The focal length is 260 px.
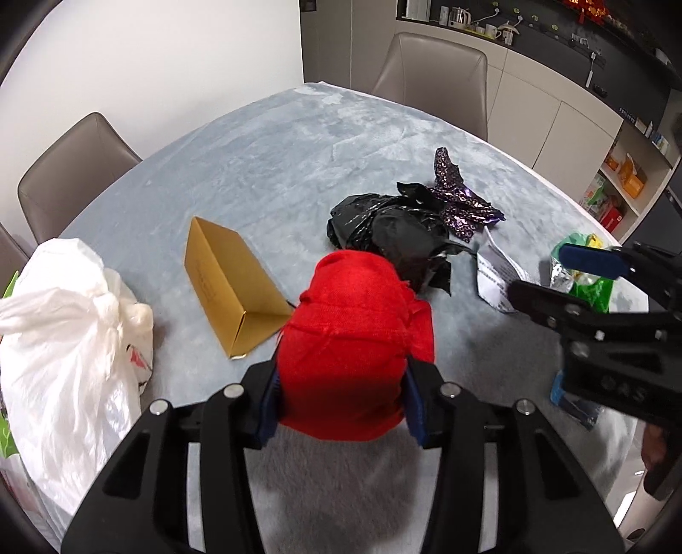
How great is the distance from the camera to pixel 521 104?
1156 millimetres

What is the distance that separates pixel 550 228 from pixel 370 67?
228.8cm

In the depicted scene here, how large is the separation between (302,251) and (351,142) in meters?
0.19

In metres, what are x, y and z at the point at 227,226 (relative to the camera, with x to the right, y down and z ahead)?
(-0.110, -0.048, 0.232)

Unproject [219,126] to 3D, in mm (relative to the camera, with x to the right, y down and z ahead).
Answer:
(-210, -257, 361)

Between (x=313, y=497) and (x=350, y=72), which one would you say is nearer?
(x=313, y=497)

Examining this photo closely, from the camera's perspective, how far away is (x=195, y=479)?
11.6 cm

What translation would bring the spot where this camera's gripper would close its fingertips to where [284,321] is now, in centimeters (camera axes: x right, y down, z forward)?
(-3.8, -0.5, 4.0)

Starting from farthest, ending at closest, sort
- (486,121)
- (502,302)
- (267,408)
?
(486,121) > (502,302) > (267,408)

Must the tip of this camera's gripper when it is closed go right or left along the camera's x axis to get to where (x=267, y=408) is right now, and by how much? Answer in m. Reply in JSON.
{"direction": "left", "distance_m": 0.023}

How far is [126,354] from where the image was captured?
0.12 m

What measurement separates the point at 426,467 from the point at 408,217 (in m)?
0.16

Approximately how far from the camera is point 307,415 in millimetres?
84

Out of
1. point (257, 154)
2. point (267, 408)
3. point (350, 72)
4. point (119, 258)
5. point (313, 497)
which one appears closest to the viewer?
point (267, 408)

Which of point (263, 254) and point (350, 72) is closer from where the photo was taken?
point (263, 254)

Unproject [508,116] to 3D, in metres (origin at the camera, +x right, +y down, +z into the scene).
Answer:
(1.147, -1.104, 1.294)

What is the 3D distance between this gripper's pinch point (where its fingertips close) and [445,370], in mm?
83

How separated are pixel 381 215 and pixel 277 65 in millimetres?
1123

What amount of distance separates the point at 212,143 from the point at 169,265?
23.1cm

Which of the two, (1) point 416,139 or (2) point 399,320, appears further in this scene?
(1) point 416,139

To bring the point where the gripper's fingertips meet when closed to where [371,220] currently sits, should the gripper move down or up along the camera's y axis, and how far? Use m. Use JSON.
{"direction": "up", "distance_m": 0.072}

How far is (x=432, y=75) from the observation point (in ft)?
2.42

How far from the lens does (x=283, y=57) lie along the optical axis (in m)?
0.81

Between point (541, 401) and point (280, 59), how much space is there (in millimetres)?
1291

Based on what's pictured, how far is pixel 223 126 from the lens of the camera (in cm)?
36.0

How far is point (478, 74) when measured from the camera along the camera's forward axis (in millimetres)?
661

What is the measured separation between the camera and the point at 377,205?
18.0cm
